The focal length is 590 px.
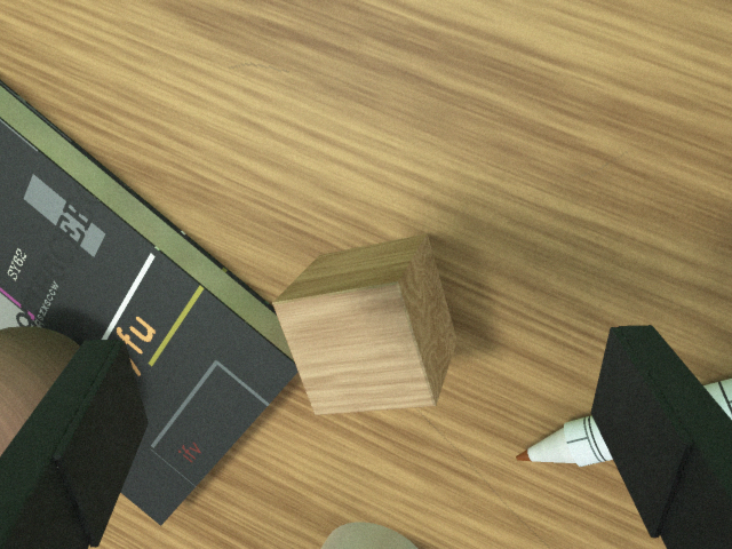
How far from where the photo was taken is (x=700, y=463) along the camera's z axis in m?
0.079

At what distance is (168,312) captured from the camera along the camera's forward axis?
0.727 feet

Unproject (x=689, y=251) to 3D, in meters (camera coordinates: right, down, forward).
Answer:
(0.094, -0.007, 0.177)

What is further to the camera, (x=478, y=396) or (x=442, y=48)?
(x=478, y=396)

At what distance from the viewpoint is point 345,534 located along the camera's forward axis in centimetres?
25.5

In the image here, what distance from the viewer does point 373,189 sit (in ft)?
0.648

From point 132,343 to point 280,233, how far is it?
0.078 metres

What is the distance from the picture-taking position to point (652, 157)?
6.67 inches

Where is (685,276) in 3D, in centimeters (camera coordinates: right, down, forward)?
(9.5, 0.1, 18.0)

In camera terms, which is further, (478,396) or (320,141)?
(478,396)

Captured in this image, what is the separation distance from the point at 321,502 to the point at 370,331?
126mm

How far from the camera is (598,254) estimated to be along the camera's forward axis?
185mm

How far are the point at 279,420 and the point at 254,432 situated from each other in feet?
0.052

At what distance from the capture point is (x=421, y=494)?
0.800 ft

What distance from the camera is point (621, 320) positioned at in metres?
0.191

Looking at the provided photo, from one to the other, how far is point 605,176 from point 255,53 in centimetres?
11.5
